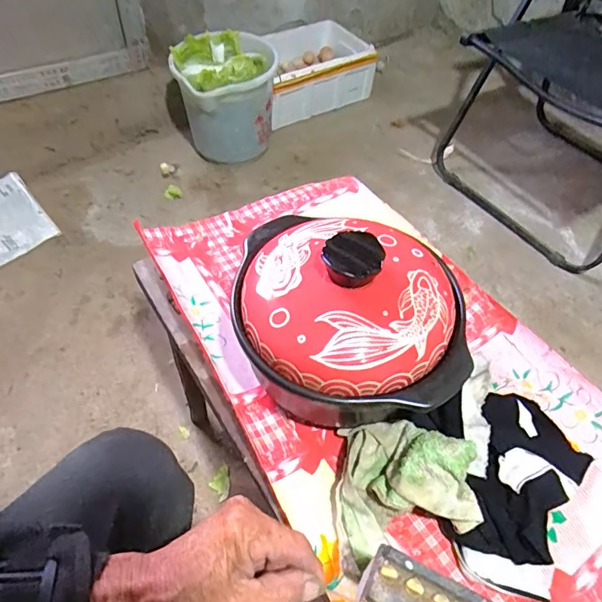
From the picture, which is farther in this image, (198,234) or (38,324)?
(38,324)

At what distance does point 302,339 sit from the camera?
1.452 feet

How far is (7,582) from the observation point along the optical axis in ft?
0.855

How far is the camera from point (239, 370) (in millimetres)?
570

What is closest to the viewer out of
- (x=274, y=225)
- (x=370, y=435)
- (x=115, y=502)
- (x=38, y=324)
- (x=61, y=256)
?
(x=115, y=502)

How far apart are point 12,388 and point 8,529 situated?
2.283 feet

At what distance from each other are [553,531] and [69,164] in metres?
1.331

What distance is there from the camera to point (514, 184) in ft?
4.438

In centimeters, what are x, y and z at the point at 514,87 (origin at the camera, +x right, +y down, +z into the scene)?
(78.5, -78.8, 174.5)

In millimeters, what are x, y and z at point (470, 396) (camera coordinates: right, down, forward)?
(179, 101, 501)

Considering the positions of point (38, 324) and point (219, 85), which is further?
point (219, 85)

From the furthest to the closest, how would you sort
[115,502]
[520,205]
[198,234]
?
[520,205], [198,234], [115,502]

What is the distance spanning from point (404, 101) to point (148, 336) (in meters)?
1.139

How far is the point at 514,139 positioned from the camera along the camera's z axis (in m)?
1.503

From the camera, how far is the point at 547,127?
1561 millimetres

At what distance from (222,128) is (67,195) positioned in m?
0.449

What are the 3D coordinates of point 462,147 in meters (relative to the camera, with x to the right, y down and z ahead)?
(0.488, -0.463, 1.427)

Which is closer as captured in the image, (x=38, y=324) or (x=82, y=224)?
(x=38, y=324)

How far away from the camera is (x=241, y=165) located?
4.275ft

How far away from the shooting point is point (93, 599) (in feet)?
0.888

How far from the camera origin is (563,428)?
54.6 cm

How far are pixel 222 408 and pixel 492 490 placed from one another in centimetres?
30.0

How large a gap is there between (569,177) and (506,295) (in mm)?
554
